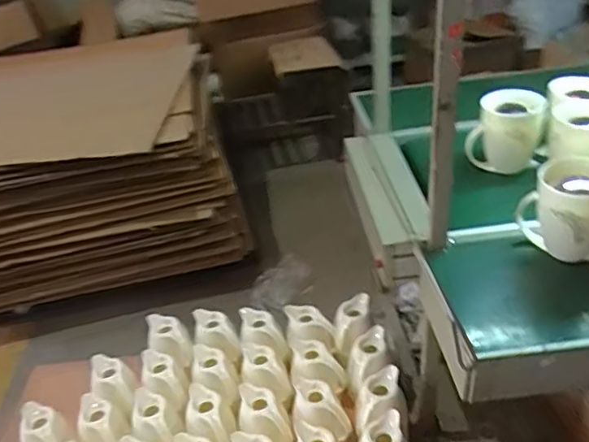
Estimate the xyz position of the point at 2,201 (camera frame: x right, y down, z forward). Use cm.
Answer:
(-106.3, -6.9, 206.7)

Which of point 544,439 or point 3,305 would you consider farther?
point 3,305

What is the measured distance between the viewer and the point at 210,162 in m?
2.18

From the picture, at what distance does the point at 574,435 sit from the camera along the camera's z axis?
1645 mm

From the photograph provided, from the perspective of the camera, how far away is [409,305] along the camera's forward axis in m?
2.33

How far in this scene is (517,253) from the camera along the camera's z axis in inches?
51.02

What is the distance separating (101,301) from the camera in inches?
90.91

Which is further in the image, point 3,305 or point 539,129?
point 3,305

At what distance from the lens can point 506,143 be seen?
1.60 meters

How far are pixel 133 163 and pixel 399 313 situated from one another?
1.14 meters

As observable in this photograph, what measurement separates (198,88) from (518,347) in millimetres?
2174

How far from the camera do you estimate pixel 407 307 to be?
2327 millimetres

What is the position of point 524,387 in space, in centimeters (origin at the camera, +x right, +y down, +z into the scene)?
(46.6, 33.8, 116.3)

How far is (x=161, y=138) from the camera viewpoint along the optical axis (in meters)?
2.07

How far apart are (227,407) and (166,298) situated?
2.794 ft

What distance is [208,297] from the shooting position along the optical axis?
2.40m

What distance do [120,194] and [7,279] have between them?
0.56 m

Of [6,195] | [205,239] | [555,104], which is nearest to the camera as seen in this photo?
[555,104]

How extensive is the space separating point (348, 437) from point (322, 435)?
13.7cm

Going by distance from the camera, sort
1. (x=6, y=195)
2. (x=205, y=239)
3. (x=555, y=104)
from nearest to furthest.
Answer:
(x=555, y=104), (x=6, y=195), (x=205, y=239)

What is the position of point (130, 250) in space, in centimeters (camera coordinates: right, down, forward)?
(-64.7, 11.7, 224.6)

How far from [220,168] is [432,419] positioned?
119.1 cm

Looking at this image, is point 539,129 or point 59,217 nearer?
point 539,129
